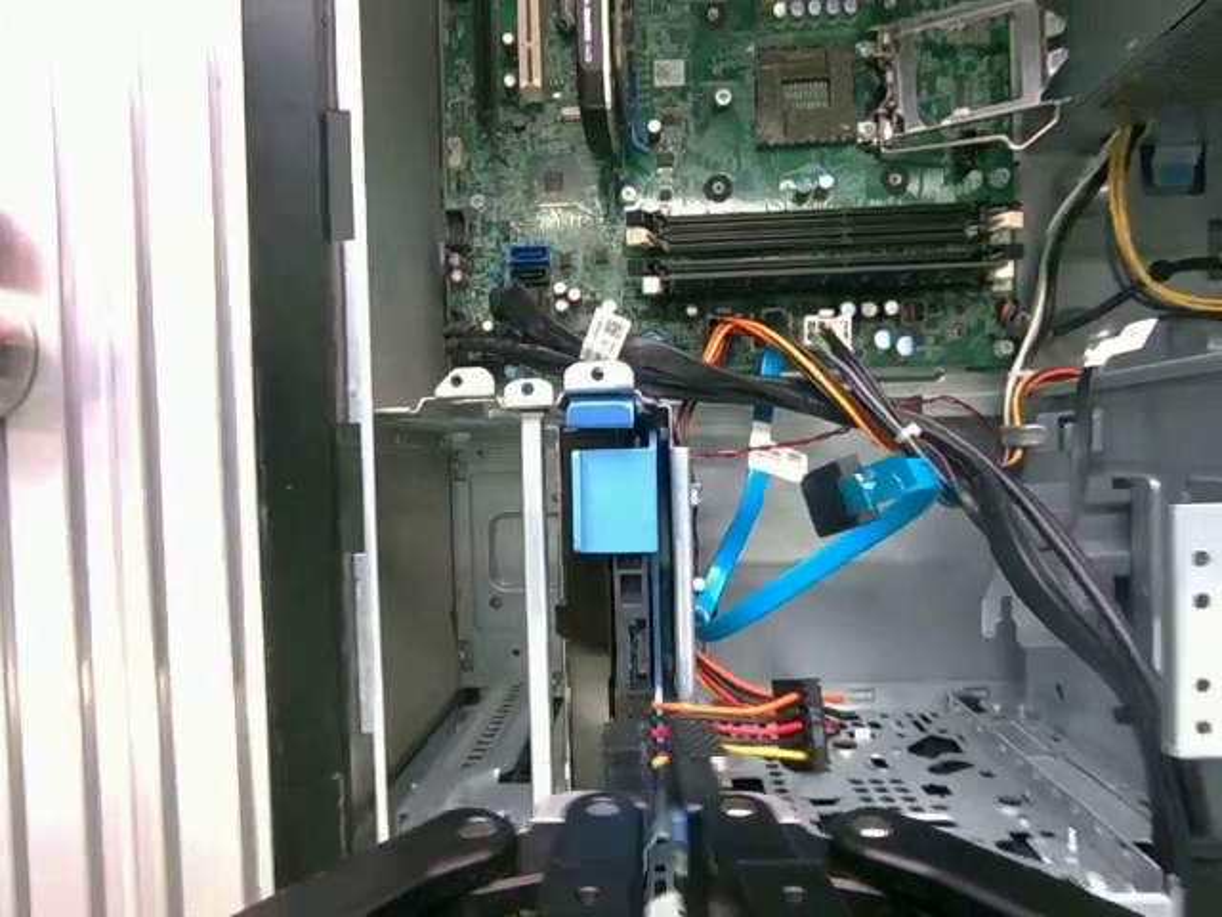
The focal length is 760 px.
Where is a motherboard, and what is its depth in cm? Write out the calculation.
Location: (673, 161)
Endpoints: (445, 185), (1016, 185)
Span in pixels = 1016 − 445 = 571 px
Actual span ≈ 24.5 cm
Distance from the camera = focal length × actual span ÷ span in pixels = 760 × 24.5 ÷ 571 = 32.6 cm
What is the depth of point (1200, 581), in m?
0.18
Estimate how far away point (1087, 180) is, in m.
0.31
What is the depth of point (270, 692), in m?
0.18
